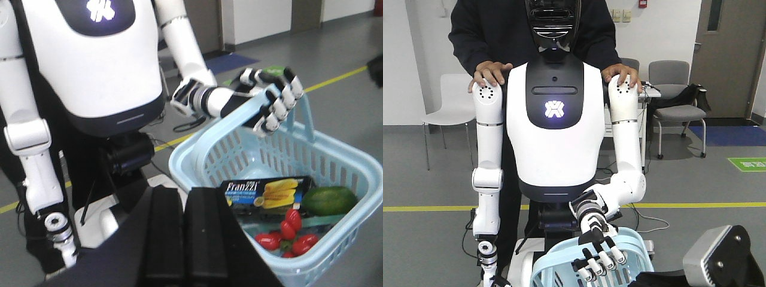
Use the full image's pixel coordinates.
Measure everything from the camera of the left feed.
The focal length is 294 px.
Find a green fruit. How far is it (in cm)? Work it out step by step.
Position in the image: (328, 200)
Endpoints: (328, 187), (329, 215)
Size in the image = sqrt((329 - 328)^2 + (215 - 187)^2) = 28 px
Real size: about 4.5 cm
Depth = focal length * real size / size in the image = 294 * 4.5 / 28 = 47.2 cm
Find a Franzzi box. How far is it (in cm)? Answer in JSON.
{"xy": [266, 192], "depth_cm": 54.2}
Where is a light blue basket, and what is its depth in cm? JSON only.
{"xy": [335, 156], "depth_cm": 46.6}
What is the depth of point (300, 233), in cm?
49.1
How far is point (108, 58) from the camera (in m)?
0.687
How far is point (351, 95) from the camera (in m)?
2.609
